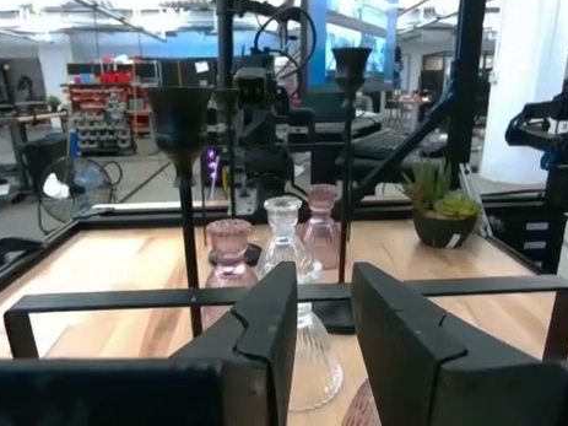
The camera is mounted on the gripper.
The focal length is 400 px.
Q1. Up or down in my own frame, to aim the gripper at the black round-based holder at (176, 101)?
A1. The gripper should go up.

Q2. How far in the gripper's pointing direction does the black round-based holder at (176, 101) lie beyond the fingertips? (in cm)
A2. Something like 7.0 cm.

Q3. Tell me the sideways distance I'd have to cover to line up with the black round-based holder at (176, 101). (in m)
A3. Just about 0.057 m left.

